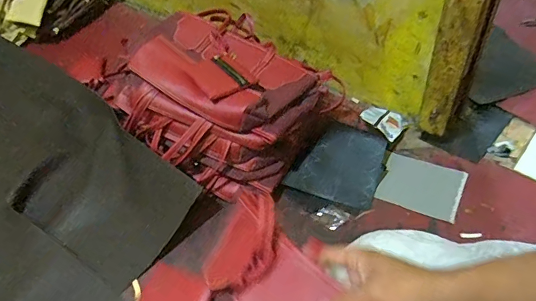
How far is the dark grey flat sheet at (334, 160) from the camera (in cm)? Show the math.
Edges: (286, 175), (371, 203)
Physical size ≈ 18.8 cm
Apparent size = √((371 − 286)² + (203 − 175)²) = 89 px
Focal length ≈ 420 px
Distance from the camera = focal length × physical size / apparent size = 420 × 18.8 / 89 = 88.7 cm
